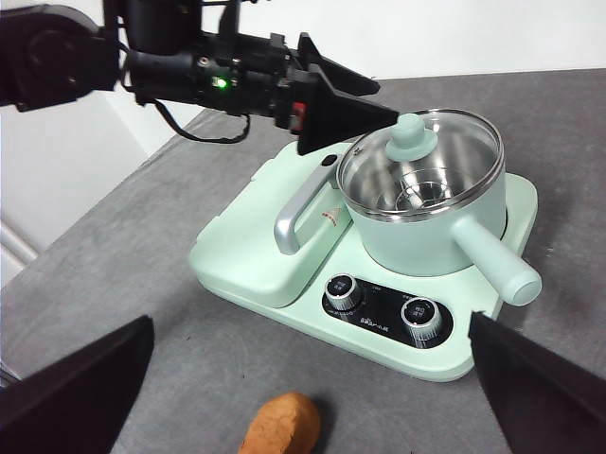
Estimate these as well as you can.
In the picture, would the long side handle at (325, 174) be moved right or left to get to the lid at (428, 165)?
Options: left | right
Answer:
right
For grasp planning: is the width of the lid less than 3 in?
Options: No | Yes
Answer:
No
